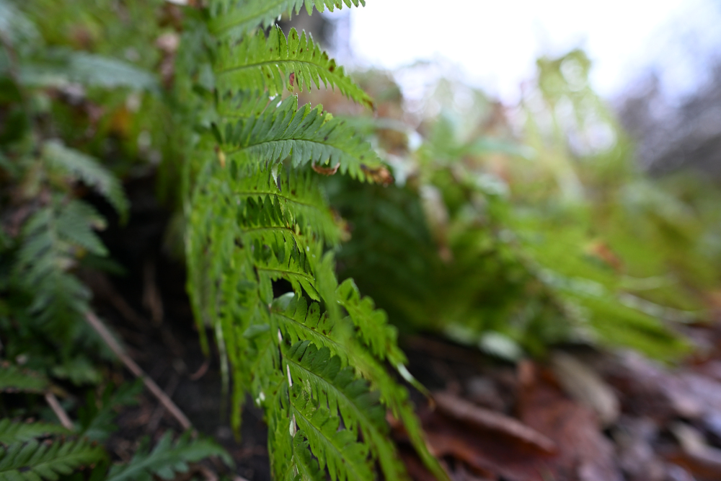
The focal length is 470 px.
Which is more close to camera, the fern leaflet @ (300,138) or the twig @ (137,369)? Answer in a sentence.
I'd say the fern leaflet.
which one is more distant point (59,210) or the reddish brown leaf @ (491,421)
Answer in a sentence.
The more distant is the reddish brown leaf @ (491,421).
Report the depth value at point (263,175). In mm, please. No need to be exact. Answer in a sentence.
That's 173 millimetres.
